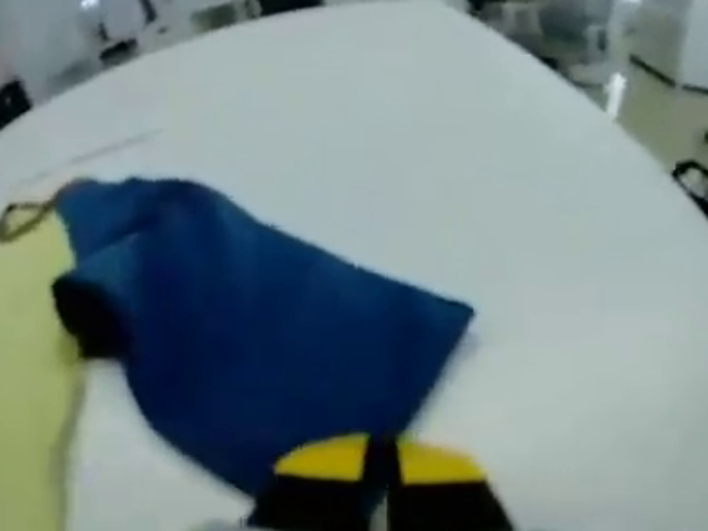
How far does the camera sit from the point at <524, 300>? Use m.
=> Roughly 0.154m
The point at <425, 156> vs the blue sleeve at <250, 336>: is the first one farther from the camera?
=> Yes
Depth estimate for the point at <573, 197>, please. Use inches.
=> Roughly 7.7in
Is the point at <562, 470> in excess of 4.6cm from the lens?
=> Yes
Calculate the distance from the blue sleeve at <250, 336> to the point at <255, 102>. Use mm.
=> Roughly 287mm
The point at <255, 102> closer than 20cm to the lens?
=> No
